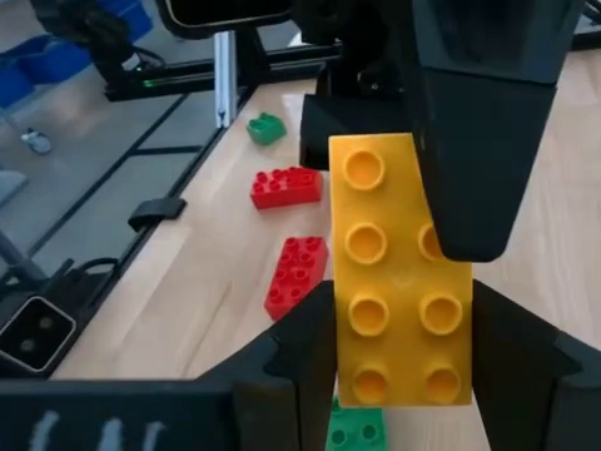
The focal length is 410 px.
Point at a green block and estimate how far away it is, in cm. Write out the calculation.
Location: (267, 130)
Edge pixels: (251, 137), (280, 120)
Size in pixels = √((280 - 251)² + (137 - 120)²) = 34 px
Actual size ≈ 3.8 cm
Depth = focal length · actual size / size in pixels = 410 · 3.8 / 34 = 45.8 cm
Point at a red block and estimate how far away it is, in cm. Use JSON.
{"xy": [303, 257], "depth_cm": 30.0}
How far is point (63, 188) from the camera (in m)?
2.36
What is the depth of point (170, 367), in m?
0.28
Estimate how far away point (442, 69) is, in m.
0.08
